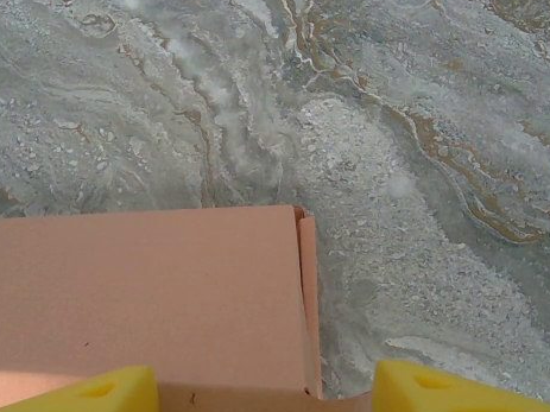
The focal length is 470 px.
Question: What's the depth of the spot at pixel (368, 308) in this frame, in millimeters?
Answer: 213 millimeters

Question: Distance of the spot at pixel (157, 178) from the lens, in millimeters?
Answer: 239 millimeters

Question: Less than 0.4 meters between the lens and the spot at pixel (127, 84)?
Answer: Yes

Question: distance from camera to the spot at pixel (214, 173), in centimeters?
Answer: 23.7 centimeters

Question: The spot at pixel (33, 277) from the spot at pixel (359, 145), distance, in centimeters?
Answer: 16.2 centimeters

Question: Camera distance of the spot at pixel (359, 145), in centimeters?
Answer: 23.7 centimeters

